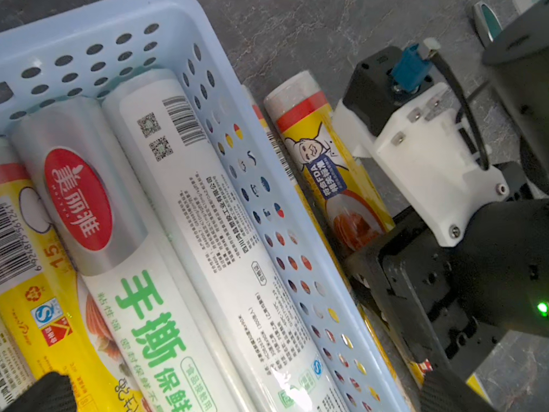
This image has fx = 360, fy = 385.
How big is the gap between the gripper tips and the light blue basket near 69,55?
~0.148 m
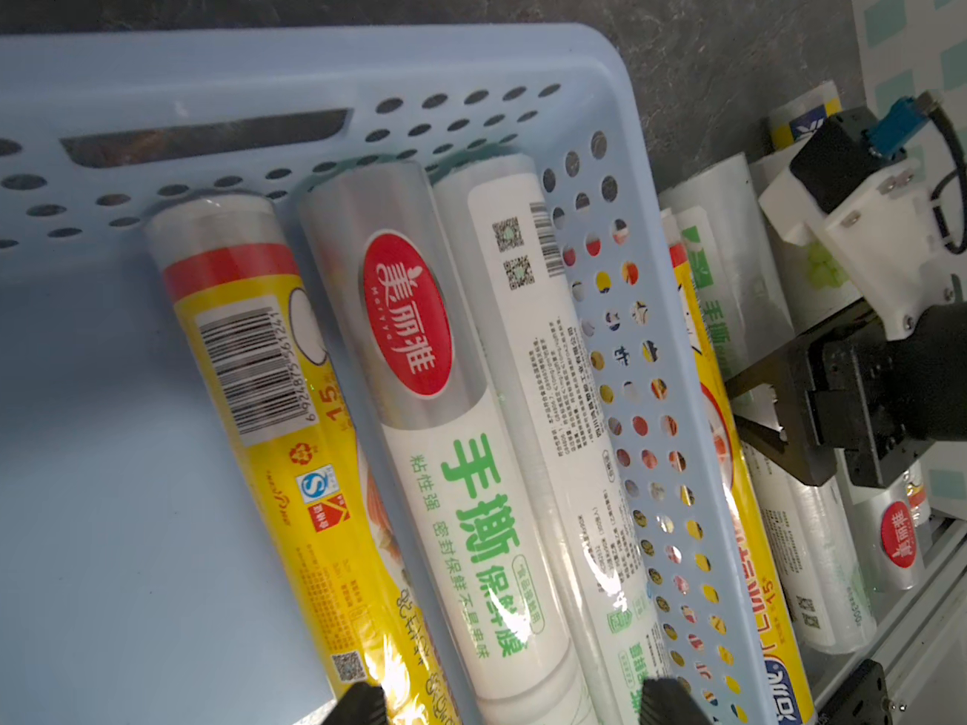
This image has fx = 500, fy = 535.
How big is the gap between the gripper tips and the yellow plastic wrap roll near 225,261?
~0.141 m
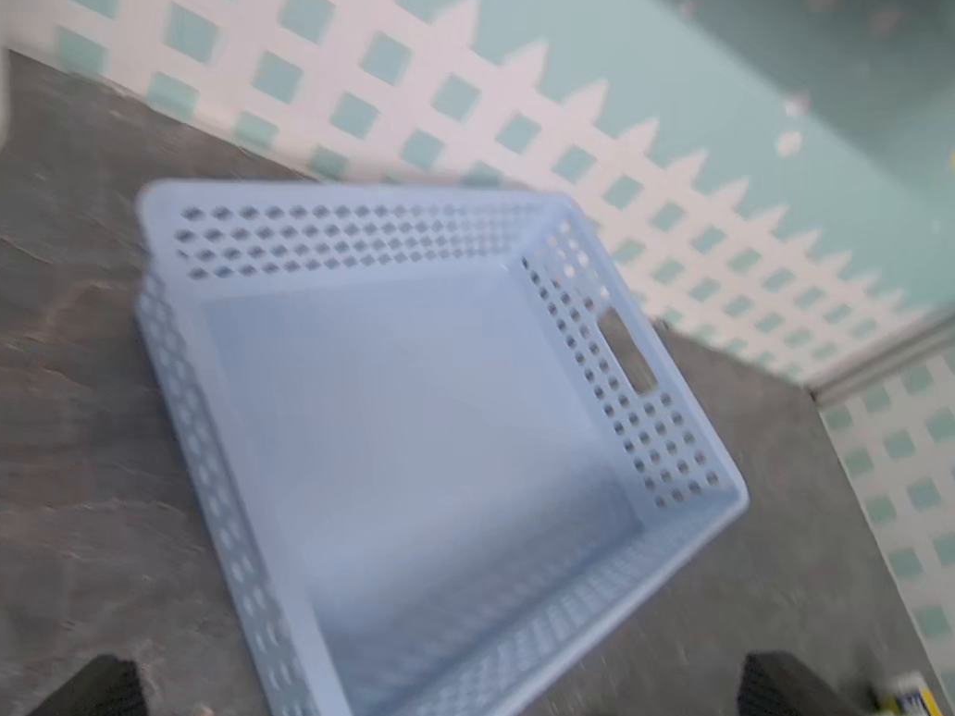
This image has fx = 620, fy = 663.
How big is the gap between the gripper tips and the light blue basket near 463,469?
~0.318 m
